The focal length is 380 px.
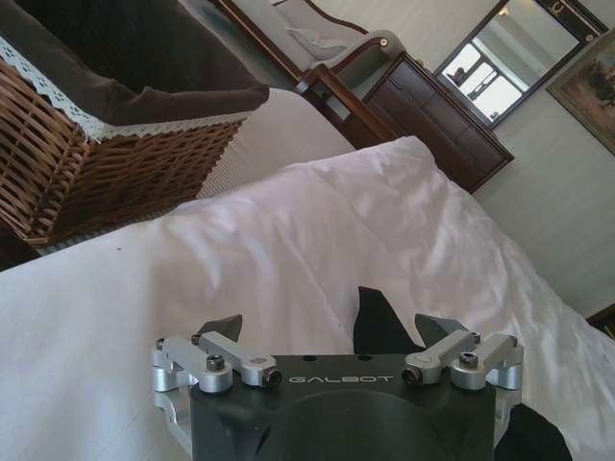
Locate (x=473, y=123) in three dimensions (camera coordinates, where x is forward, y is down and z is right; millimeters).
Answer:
(2777, -823, 1205)

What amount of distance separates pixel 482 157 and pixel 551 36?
41.08 inches

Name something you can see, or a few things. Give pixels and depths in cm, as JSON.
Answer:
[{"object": "basket", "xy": [86, 153], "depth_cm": 31.1}]

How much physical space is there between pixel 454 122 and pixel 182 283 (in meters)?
2.967

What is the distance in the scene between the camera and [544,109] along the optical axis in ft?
9.822

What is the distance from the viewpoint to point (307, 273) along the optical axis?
13.08 inches

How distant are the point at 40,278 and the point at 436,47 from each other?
139.23 inches

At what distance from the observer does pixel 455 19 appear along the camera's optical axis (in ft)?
9.889

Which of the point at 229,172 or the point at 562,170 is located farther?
the point at 562,170

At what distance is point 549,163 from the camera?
3087mm

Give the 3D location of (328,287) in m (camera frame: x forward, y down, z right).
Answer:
(0.349, 0.048, 0.017)

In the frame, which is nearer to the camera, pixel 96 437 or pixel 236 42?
pixel 96 437

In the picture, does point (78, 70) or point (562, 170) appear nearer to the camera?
point (78, 70)

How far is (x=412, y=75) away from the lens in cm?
282.8

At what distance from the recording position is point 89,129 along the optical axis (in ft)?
0.963

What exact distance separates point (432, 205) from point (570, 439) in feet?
1.865

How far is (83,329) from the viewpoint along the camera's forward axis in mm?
170

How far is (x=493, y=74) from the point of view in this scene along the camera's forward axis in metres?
3.023
